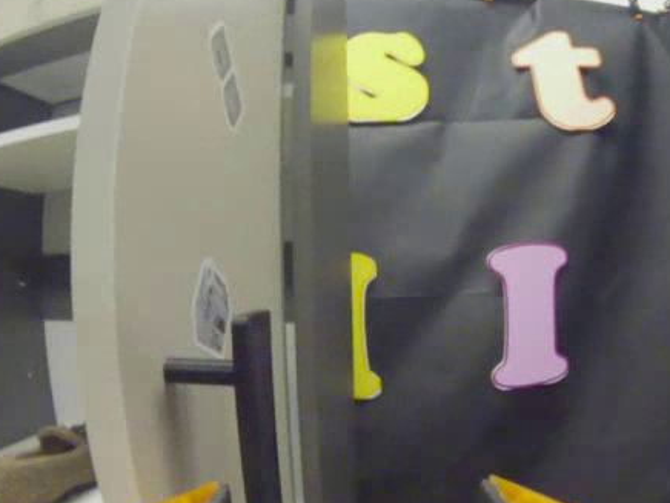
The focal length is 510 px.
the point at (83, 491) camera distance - 0.467m
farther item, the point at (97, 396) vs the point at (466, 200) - the point at (466, 200)
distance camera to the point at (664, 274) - 0.772m
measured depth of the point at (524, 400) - 0.828m
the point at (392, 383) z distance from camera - 0.879m
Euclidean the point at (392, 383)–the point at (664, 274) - 0.574m
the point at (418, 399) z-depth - 0.869m
